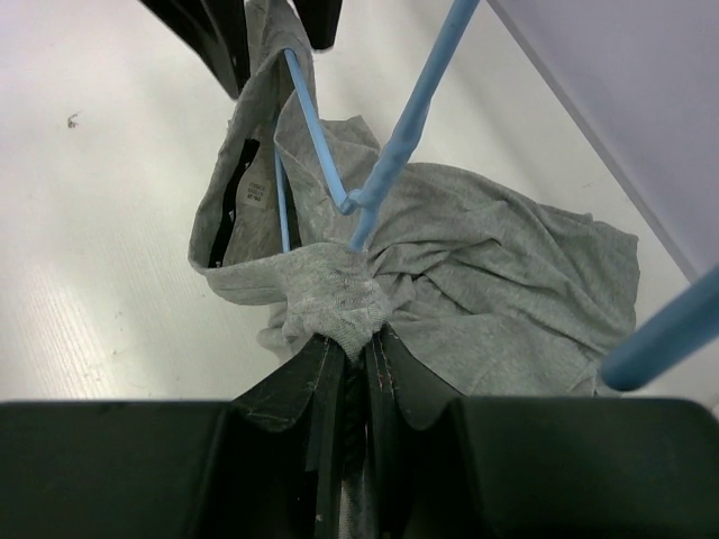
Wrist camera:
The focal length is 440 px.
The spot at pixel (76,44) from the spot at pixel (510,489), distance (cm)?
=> 61.9 cm
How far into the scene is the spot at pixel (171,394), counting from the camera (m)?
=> 0.381 m
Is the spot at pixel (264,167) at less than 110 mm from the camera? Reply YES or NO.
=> NO
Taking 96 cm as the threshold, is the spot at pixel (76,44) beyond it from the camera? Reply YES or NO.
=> NO
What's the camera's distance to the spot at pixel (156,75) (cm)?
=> 49.0 cm
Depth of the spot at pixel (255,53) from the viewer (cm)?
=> 20.8 cm
